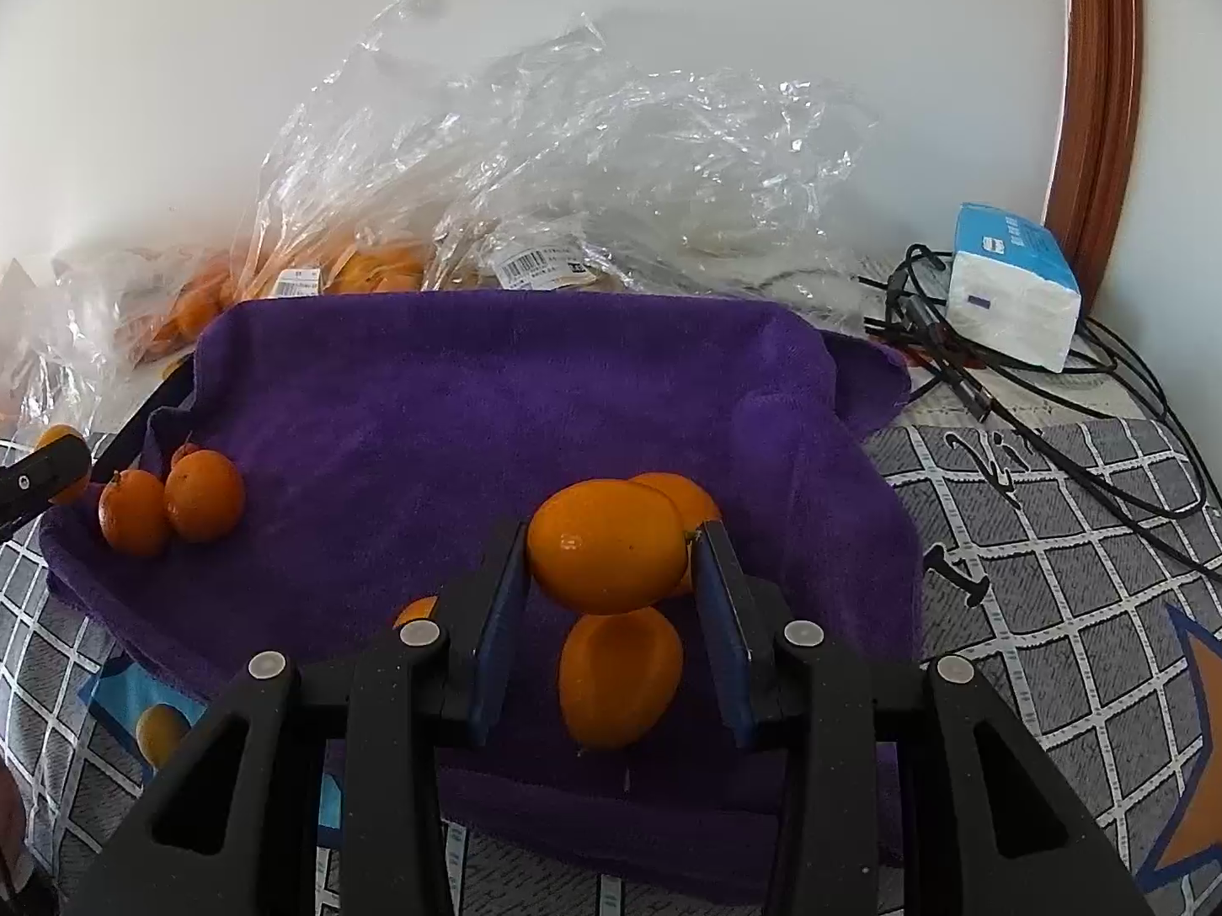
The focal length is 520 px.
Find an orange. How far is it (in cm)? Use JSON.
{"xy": [603, 542], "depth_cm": 10.3}
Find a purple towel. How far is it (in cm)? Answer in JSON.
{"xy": [383, 428], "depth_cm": 22.3}
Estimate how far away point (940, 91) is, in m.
0.295
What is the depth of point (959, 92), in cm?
29.2
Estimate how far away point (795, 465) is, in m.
0.161
